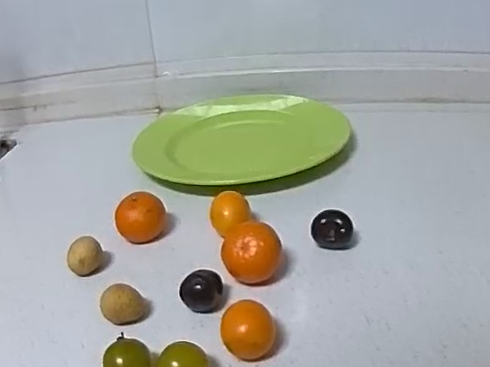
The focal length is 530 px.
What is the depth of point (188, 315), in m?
0.328
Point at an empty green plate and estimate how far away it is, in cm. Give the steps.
Location: (242, 139)
Edge pixels: (134, 162), (349, 122)
Span in pixels = sqrt((349 - 134)**2 + (162 - 122)**2) = 219 px
Real span ~ 21.6 cm
Distance from the camera = focal length * real span / span in pixels = 530 * 21.6 / 219 = 52.3 cm
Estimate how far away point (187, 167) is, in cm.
49.6
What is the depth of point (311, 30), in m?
0.608
